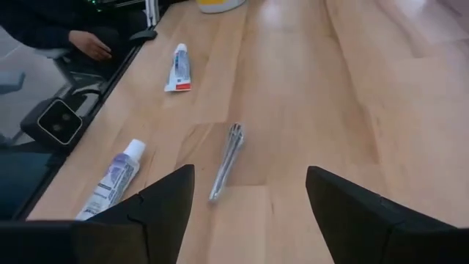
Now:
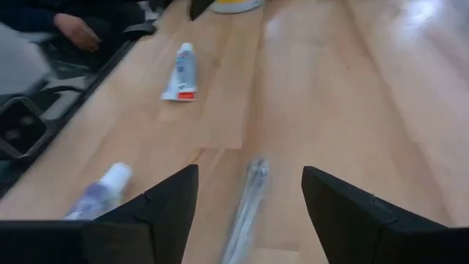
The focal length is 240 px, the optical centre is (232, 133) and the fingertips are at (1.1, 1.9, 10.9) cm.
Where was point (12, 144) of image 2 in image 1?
[56, 136]
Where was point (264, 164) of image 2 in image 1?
[241, 128]
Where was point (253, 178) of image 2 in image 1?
[233, 139]
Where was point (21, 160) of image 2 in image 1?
[65, 147]
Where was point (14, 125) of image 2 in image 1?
[57, 120]
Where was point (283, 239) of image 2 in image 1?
[255, 179]
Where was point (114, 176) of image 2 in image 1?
[134, 149]
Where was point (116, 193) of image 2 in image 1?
[136, 160]
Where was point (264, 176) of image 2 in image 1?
[241, 137]
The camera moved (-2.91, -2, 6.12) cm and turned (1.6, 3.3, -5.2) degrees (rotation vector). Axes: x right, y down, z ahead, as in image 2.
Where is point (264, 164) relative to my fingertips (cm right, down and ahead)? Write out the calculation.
Same point in image 1: (241, 128)
Lens distortion: small
Corrected for the turn = (241, 128) rotated by (-1.6, -3.3, 5.2) degrees = (227, 135)
Parallax in x = 227 - 264 = -37 px
Pixels from centre = 227 - 232 = -5 px
Depth = (focal length × move right - pixels from centre × move ahead) / parallax = (240 × (-2.91) - (-5) × 6.12) / (-37) = (-698.4 - (-30.6)) / (-37) = -667.8 / (-37) = 18.0 cm
Right of the camera = (x - centre x) × depth / focal length = (264 - 232) × 18.0 / 240 = 2.4 cm
Down from the camera = (y - centre y) × depth / focal length = (164 - 133) × 18.0 / 240 = 2.3 cm
From the fingertips = (right, down, depth) - fingertips = (2.4, 2.3, 18.0) - (1.1, 1.9, 10.9) = (1.3, 0.4, 7.1) cm
Is that point where the fingertips would close? no
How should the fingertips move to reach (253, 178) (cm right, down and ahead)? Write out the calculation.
Same point in image 1: (233, 139)
Lens distortion: small
Corrected for the turn = (233, 139) rotated by (-1.6, -3.3, 5.2) degrees = (218, 145)
Parallax in x = 218 - 253 = -35 px
Pixels from centre = 218 - 232 = -14 px
Depth = (focal length × move right - pixels from centre × move ahead) / parallax = (240 × (-2.91) - (-14) × 6.12) / (-35) = (-698.4 - (-85.68)) / (-35) = -612.72 / (-35) = 17.5 cm
Right of the camera = (x - centre x) × depth / focal length = (253 - 232) × 17.5 / 240 = 1.5 cm
Down from the camera = (y - centre y) × depth / focal length = (178 - 133) × 17.5 / 240 = 3.3 cm
From the fingertips = (right, down, depth) - fingertips = (1.5, 3.3, 17.5) - (1.1, 1.9, 10.9) = (0.4, 1.4, 6.6) cm
Is that point where the fingertips would close? no
